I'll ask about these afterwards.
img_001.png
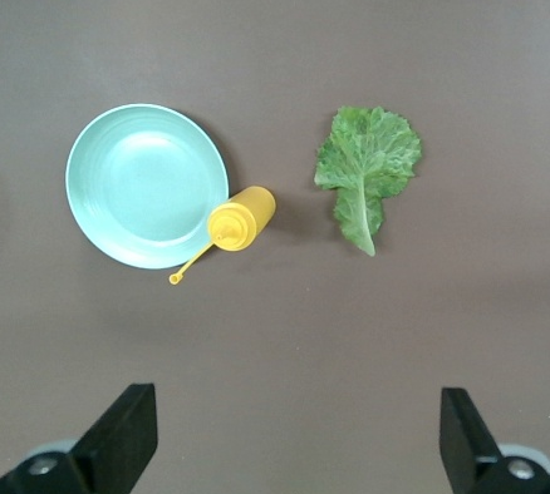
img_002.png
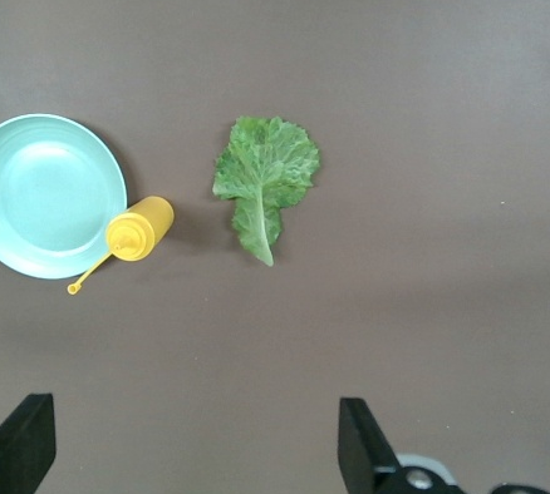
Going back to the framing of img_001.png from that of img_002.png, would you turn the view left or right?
Left.
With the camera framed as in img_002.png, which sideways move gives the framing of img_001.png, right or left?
Left.
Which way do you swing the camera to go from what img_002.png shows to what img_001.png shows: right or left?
Left.
